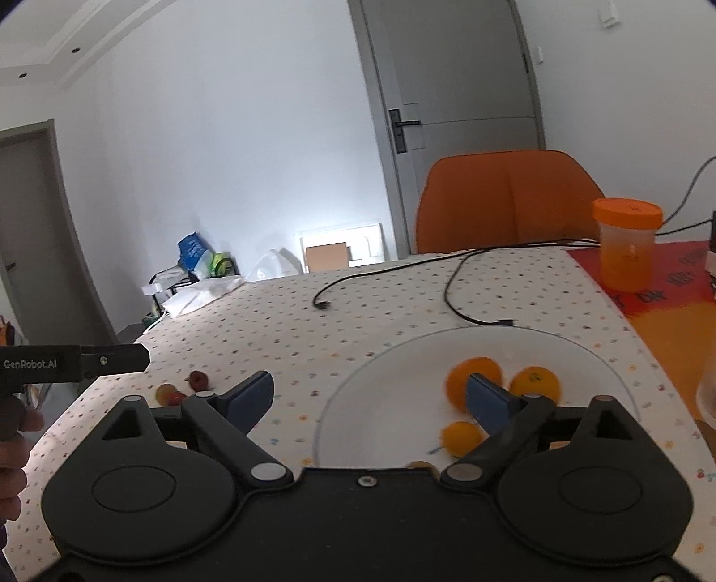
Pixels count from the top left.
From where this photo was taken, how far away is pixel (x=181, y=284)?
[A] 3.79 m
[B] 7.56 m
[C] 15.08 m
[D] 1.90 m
[D] 1.90 m
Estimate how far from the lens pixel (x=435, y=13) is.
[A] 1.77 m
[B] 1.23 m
[B] 1.23 m
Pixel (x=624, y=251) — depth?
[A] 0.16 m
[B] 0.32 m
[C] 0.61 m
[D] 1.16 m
[B] 0.32 m
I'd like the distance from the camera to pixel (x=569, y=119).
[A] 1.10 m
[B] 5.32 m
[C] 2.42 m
[A] 1.10 m
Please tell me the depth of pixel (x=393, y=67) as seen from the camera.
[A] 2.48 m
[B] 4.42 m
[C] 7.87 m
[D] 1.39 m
[D] 1.39 m
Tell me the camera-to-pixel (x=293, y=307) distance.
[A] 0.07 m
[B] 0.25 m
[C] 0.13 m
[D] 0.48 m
[D] 0.48 m
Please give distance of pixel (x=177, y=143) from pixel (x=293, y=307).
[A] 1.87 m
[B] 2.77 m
[A] 1.87 m
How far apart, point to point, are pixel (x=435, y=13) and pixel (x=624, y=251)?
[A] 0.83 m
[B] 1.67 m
[B] 1.67 m
